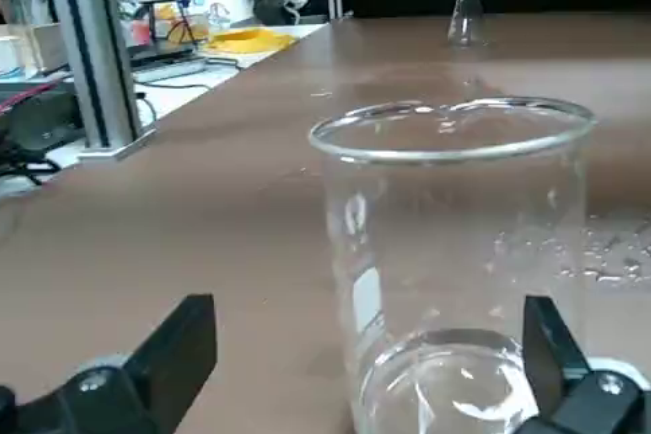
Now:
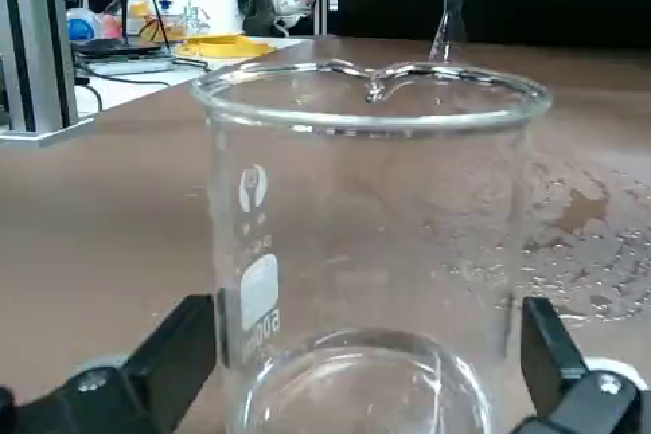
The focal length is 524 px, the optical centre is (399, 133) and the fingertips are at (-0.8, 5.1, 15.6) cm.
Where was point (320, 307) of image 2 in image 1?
[417, 311]
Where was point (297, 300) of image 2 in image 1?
[399, 306]
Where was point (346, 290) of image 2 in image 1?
[437, 296]
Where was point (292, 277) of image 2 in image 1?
[393, 287]
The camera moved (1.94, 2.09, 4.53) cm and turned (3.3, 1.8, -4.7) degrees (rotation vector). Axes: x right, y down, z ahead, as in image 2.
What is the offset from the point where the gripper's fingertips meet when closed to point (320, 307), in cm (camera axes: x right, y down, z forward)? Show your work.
Match in image 1: (417, 311)
Lens distortion: small
Without the rotation = (417, 311) rotated by (-3.3, -1.8, 4.7) degrees = (385, 346)
Parallax in x = 385 - 320 = 65 px
Pixels from centre = 385 - 399 = -14 px
Depth = (focal length · move right - pixels from centre · move ahead) / parallax = (524 · 1.94 - (-14) · 4.53) / 65 = (1016.56 - (-63.42)) / 65 = 1079.98 / 65 = 16.6 cm
Right of the camera = (x - centre x) · depth / focal length = (320 - 399) · 16.6 / 524 = -2.5 cm
Down from the camera = (y - centre y) · depth / focal length = (307 - 133) · 16.6 / 524 = 5.5 cm
Offset = (right, down, depth) - fingertips = (-2.5, 5.5, 16.6) - (-0.8, 5.1, 15.6) = (-1.7, 0.4, 1.0) cm
Would the fingertips close on that exact spot? maybe
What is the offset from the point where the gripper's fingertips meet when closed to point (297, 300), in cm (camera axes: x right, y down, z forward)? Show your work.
Match in image 1: (399, 306)
Lens distortion: small
Without the rotation = (399, 306) rotated by (-3.3, -1.8, 4.7) degrees = (367, 339)
Parallax in x = 367 - 297 = 70 px
Pixels from centre = 367 - 399 = -32 px
Depth = (focal length · move right - pixels from centre · move ahead) / parallax = (524 · 1.94 - (-32) · 4.53) / 70 = (1016.56 - (-144.96)) / 70 = 1161.52 / 70 = 16.6 cm
Right of the camera = (x - centre x) · depth / focal length = (297 - 399) · 16.6 / 524 = -3.2 cm
Down from the camera = (y - centre y) · depth / focal length = (300 - 133) · 16.6 / 524 = 5.3 cm
Offset = (right, down, depth) - fingertips = (-3.2, 5.3, 16.6) - (-0.8, 5.1, 15.6) = (-2.4, 0.2, 1.0) cm
Would the fingertips close on that exact spot? maybe
